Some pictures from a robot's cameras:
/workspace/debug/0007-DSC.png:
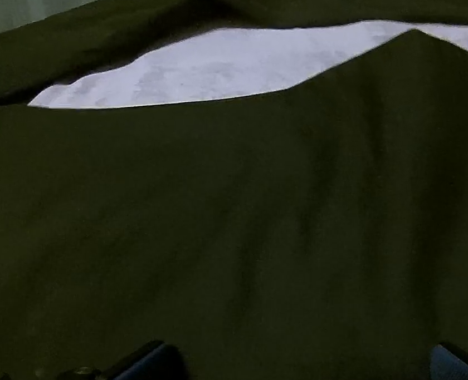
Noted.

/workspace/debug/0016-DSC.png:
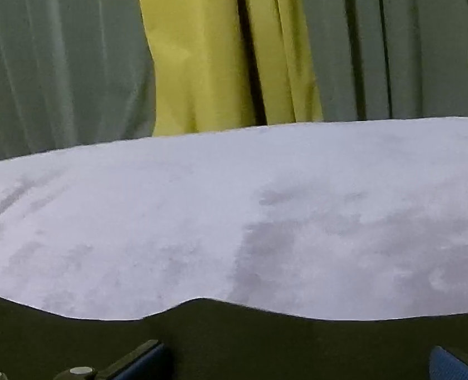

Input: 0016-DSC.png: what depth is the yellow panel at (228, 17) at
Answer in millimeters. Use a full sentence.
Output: The camera is separated from the yellow panel at (228, 17) by 836 mm.
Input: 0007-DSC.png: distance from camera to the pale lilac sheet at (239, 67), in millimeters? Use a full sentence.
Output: The pale lilac sheet at (239, 67) lies at roughly 268 mm from the camera.
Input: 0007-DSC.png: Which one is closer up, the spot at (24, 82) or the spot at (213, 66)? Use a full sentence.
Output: Checking the spot at (24, 82) against the spot at (213, 66), the one with less depth is the spot at (213, 66).
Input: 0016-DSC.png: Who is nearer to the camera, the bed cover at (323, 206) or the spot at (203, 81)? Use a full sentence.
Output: Of the bed cover at (323, 206) and the spot at (203, 81), the shallower in depth is the bed cover at (323, 206).
